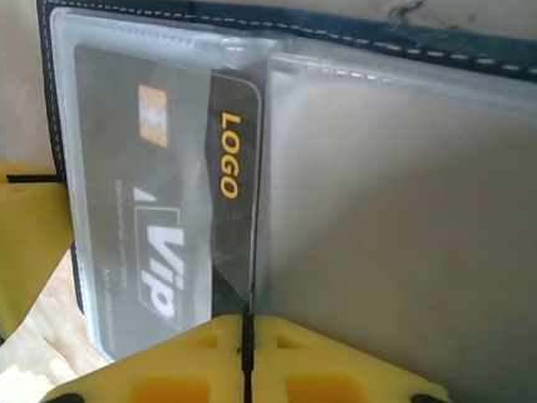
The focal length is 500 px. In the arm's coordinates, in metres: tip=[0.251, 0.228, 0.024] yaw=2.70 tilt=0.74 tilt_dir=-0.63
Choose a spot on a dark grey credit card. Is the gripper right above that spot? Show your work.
Dark grey credit card: at (167, 129)
Where the gripper would land: (271, 325)
Gap right in the picture ≈ -0.031 m
Gap up in the picture ≈ 0.034 m
Picture right, in the arm's axes = (cos(yaw), sin(yaw)) = (cos(2.70), sin(2.70)) = (-0.904, 0.427)
Picture up, in the arm's axes = (-sin(yaw), cos(yaw)) = (-0.427, -0.904)
Move = gap right × picture right + gap up × picture up = -0.031 × (-0.904, 0.427) + 0.034 × (-0.427, -0.904) = (0.014, -0.044) m
New position = tip + move = (0.251, 0.228) + (0.014, -0.044) = (0.265, 0.184) m
Length of the move = √(0.014² + (-0.044)²) = 0.046 m
Lined up (within 0.02 m)? 0.046 ≥ 0.02, so no
